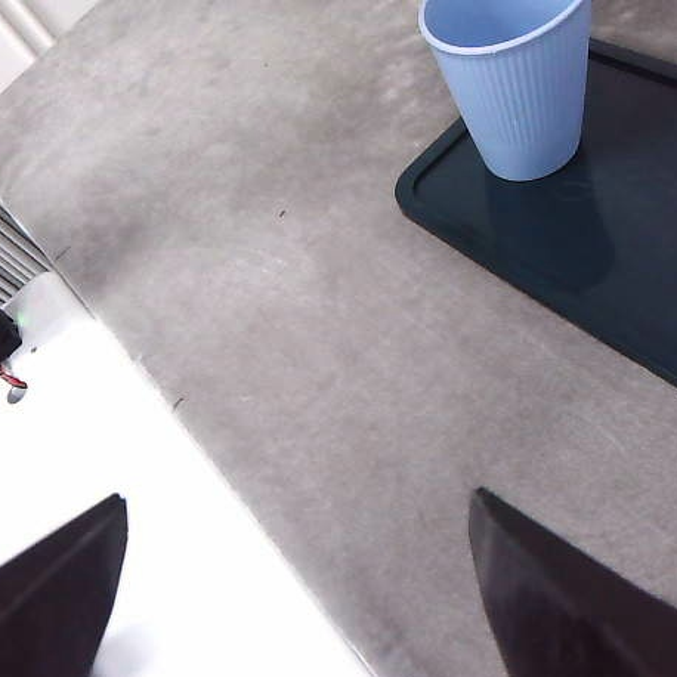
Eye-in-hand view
[request] Would the fingertips stop short of being level with the tray at x=611, y=240 if the gripper moved 200 millimetres the way it points? Yes or no?
[reply] yes
[request] Which side should the gripper move toward to increase its distance from the blue cup at x=512, y=58?
[reply] left
[request] in the photo, does the tray at x=611, y=240 have to go down or up to get to the blue cup at x=512, y=58?
[reply] up
[request] Picture the gripper moving 400 millimetres forward the way it points: would its fingertips end up short of the blue cup at x=512, y=58? Yes or no?
[reply] no
